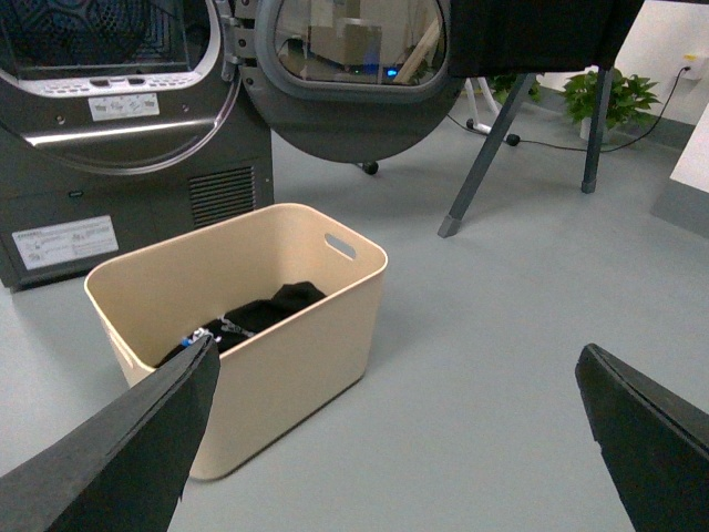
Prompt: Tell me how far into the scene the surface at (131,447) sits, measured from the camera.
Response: 68 mm

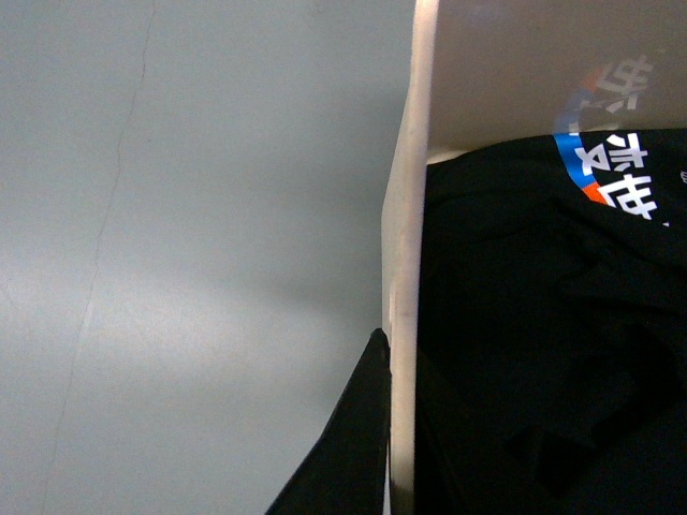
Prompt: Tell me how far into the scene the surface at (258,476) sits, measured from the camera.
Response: 312 mm

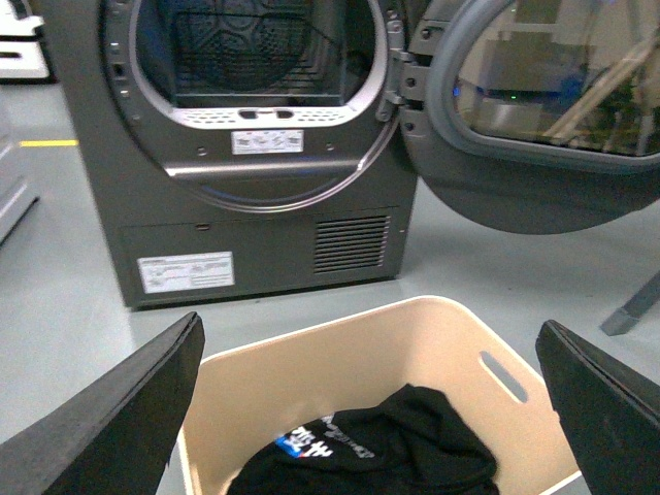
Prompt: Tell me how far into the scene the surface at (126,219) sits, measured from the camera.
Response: 750 mm

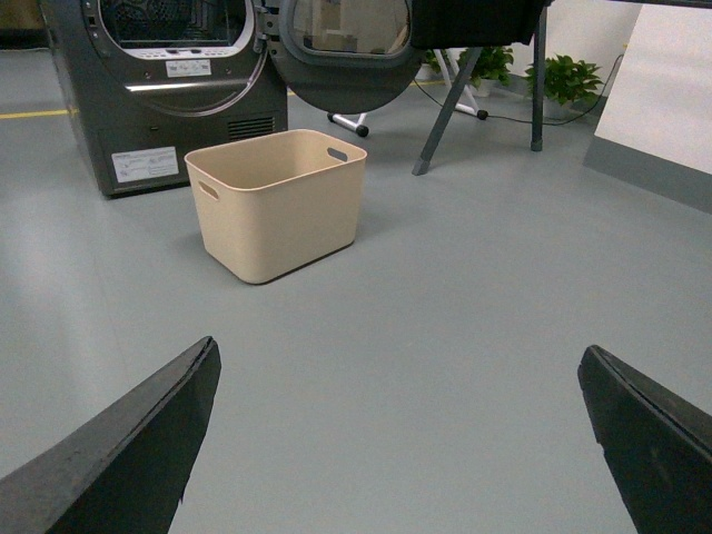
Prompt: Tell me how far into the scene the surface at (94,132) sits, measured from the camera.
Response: 1177 mm

